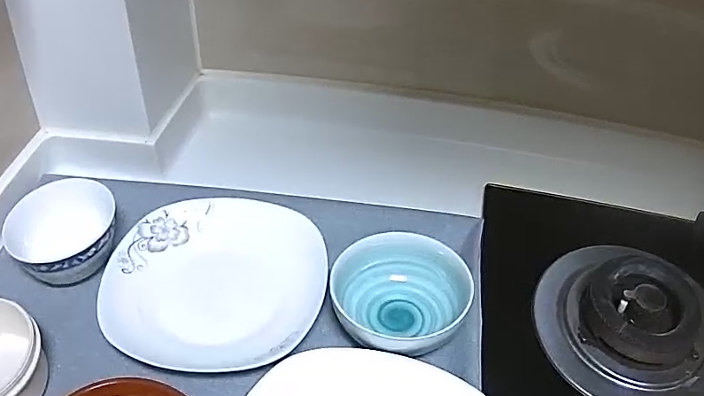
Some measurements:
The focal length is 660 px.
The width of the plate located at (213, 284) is 20.5 cm.
